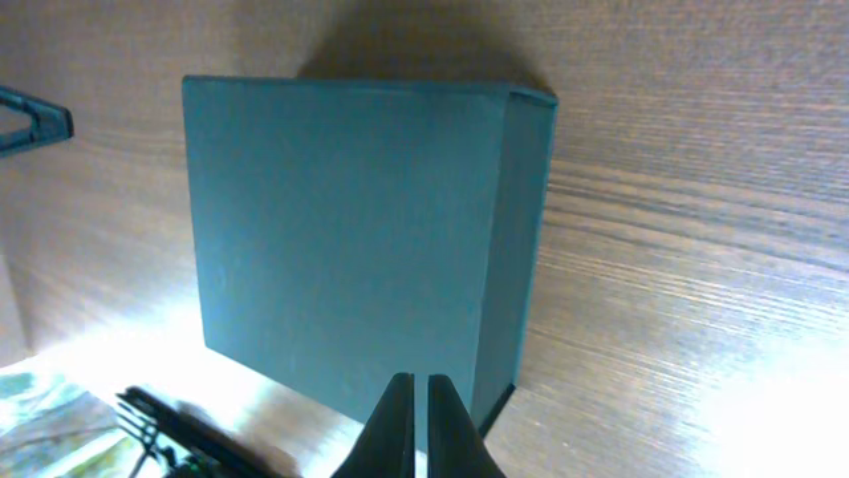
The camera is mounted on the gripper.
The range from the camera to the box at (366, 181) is 20.0 centimeters.
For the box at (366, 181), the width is 21.3 centimeters.
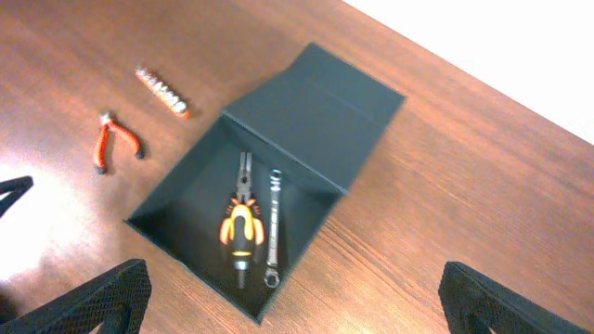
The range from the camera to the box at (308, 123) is 45.0 centimeters.
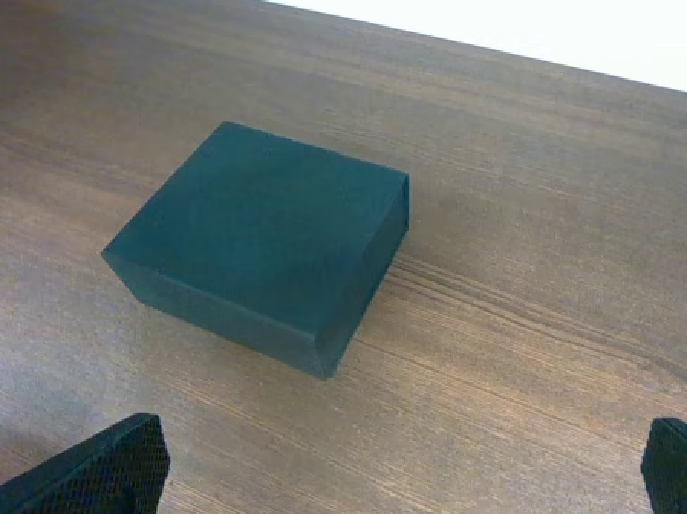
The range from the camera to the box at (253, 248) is 41.0 centimeters.
